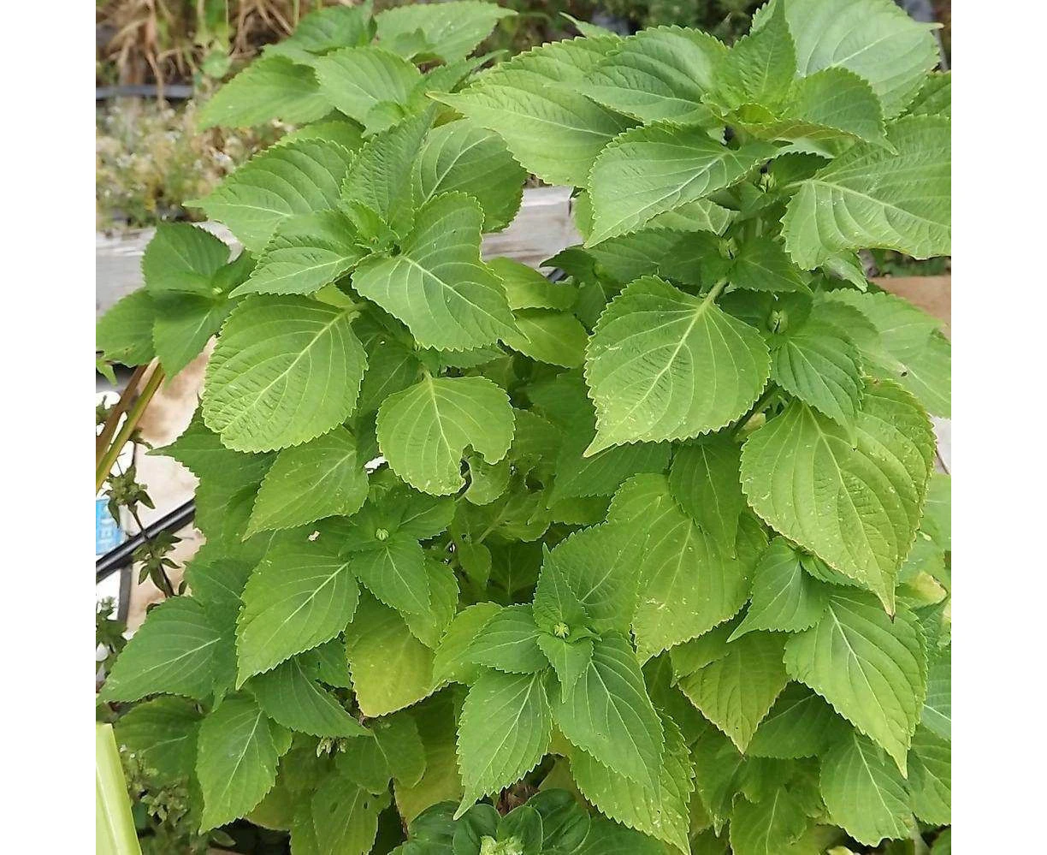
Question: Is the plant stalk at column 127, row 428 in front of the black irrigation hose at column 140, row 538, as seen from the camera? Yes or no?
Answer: yes

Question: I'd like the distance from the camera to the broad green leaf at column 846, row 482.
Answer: 61.2 cm

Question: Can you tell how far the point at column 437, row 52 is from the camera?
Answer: 73.1 cm

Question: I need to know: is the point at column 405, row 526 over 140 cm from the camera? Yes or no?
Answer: no

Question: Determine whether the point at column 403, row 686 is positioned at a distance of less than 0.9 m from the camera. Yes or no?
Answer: yes

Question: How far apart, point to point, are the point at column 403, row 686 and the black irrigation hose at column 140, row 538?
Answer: 42.1 cm

